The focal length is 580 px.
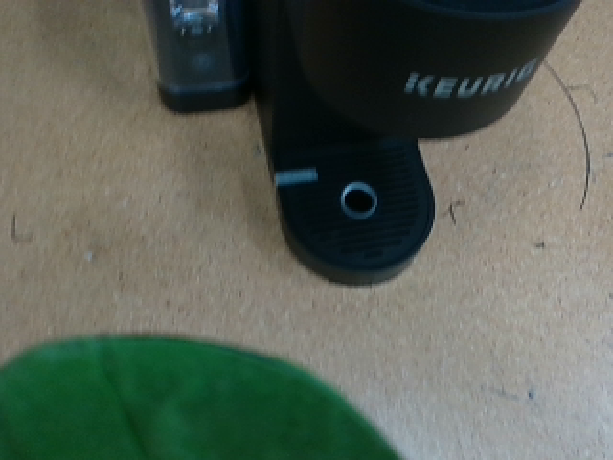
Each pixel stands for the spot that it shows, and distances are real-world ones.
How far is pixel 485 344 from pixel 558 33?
25.8cm

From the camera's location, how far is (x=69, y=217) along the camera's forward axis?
448 millimetres

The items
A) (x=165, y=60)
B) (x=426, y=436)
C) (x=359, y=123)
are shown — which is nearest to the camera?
(x=359, y=123)

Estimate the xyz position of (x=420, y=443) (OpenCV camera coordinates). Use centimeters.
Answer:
(7.1, 14.6, 40.3)

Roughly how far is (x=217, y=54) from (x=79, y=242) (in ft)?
0.579

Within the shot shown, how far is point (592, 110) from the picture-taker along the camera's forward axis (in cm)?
53.9

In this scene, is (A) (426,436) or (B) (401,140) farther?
(B) (401,140)

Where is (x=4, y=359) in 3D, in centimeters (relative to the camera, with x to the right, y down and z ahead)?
(-21.1, 8.8, 40.1)

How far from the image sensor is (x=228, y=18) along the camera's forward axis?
0.427 m

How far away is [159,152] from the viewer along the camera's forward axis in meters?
0.479

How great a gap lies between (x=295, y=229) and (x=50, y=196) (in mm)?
192

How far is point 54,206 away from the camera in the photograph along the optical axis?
0.451 m

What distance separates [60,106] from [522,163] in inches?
15.43

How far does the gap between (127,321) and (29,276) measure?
0.259 feet

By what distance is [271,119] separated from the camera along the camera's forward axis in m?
0.425

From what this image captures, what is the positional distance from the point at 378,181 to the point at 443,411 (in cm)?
17.5

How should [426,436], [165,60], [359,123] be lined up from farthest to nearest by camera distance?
1. [165,60]
2. [426,436]
3. [359,123]

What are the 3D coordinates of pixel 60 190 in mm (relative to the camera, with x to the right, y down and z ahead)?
(-198, -30, 457)

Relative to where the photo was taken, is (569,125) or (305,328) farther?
(569,125)

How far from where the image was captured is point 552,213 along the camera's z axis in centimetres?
49.0

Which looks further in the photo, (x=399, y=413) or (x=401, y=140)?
(x=401, y=140)

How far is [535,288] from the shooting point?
1.509 ft

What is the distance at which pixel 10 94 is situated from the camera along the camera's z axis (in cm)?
48.9
